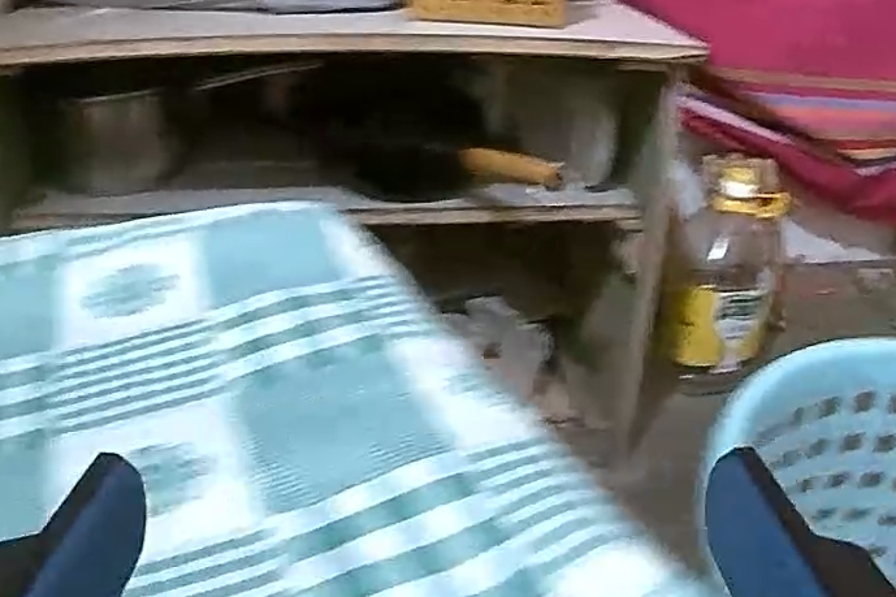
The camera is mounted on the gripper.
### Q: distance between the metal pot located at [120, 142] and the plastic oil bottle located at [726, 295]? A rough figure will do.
32 inches

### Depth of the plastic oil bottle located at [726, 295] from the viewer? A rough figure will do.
43 inches

